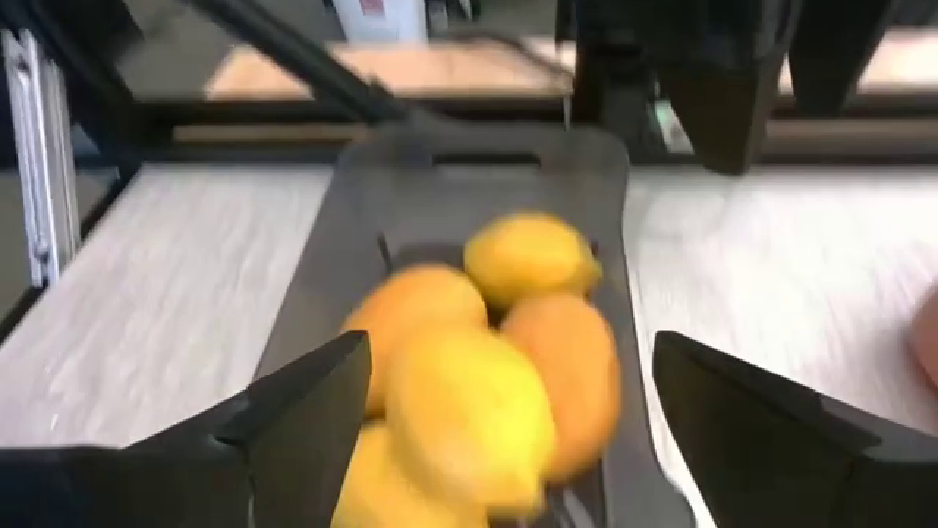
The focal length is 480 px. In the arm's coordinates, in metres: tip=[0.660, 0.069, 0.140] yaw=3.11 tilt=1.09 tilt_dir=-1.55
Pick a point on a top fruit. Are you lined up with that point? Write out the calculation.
Top fruit: pixel (471, 418)
Spot straight below the gripper: (521, 427)
Gap right in the picture ≈ -0.015 m
Gap up in the picture ≈ 0.002 m
Picture right, in the arm's axes = (cos(yaw), sin(yaw)) = (cos(3.11), sin(3.11)) = (-1.000, 0.032)
Picture up, in the arm's axes = (-sin(yaw), cos(yaw)) = (-0.032, -1.000)
Move = gap right * picture right + gap up * picture up = -0.015 * (-1.000, 0.032) + 0.002 * (-0.032, -1.000) = (0.015, -0.002) m
Goal = tip + move = (0.660, 0.069) + (0.015, -0.002) = (0.675, 0.067) m
Distance to move = sqrt(0.015^2 + (-0.002)^2) = 0.015 m
Lined up (within 0.02 m)? 0.015 < 0.02, so yes
